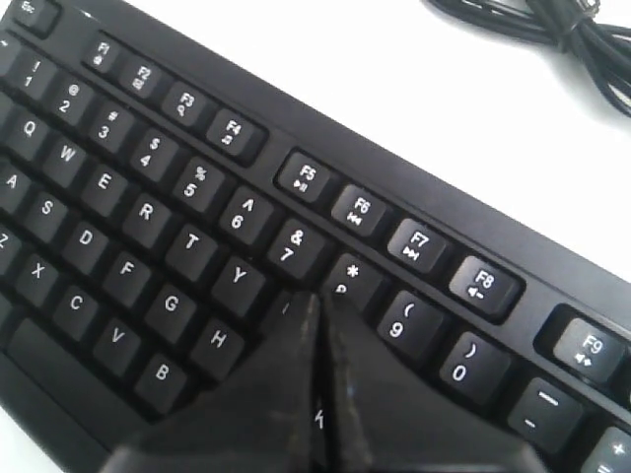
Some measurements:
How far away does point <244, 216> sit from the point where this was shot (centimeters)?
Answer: 14.8 cm
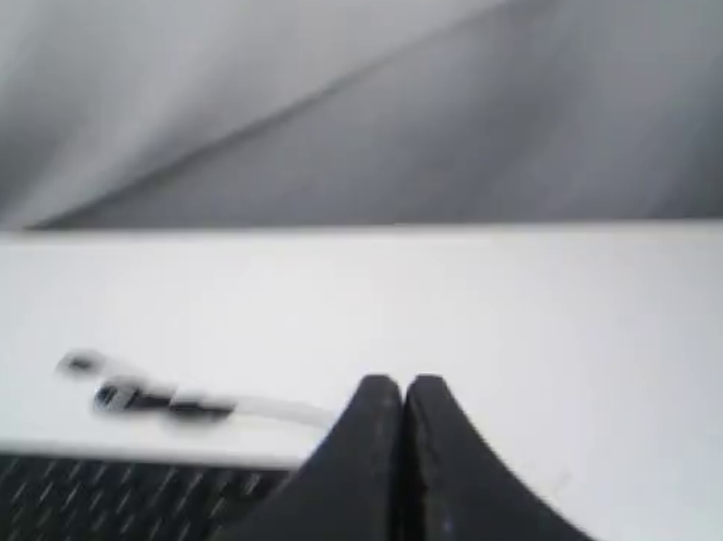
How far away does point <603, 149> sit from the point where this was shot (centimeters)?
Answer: 87.4 cm
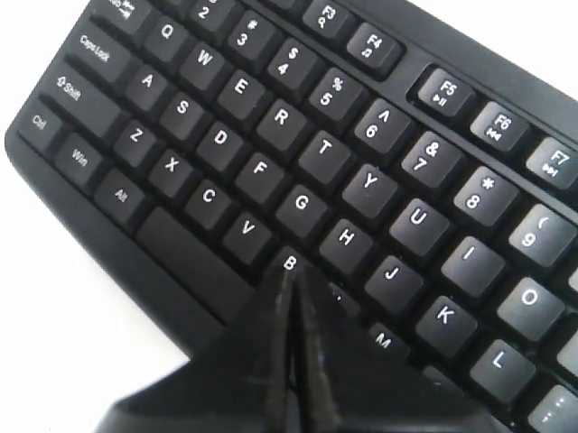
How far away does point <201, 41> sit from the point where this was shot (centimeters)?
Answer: 16.9 cm
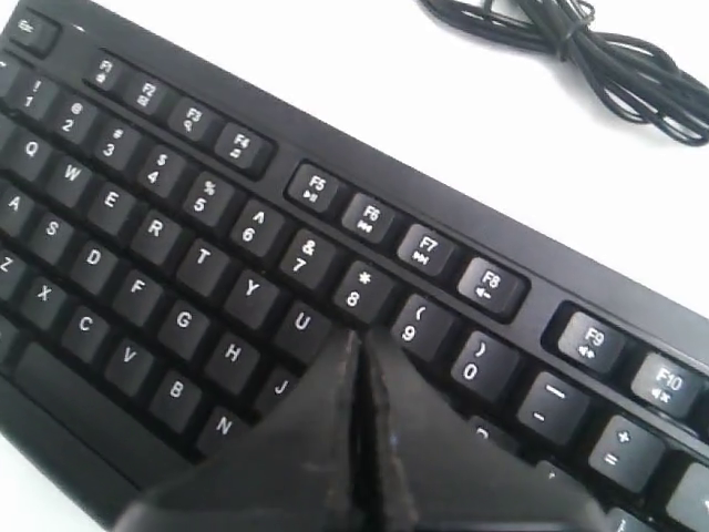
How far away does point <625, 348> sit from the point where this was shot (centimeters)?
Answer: 14.0 cm
